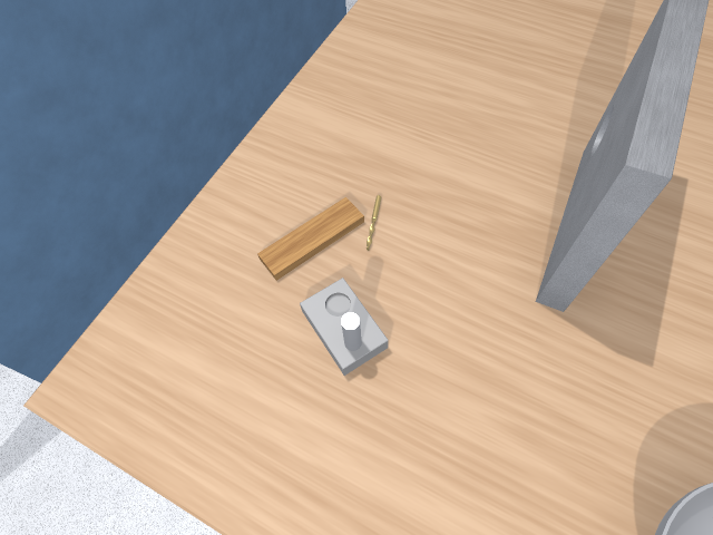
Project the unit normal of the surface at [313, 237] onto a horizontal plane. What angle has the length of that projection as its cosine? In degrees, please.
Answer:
90
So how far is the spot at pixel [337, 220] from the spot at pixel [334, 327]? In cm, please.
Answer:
10.0
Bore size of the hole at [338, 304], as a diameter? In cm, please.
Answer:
2.0
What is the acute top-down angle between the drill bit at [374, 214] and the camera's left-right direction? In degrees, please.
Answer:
79
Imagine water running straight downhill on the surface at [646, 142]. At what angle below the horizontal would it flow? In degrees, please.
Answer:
0
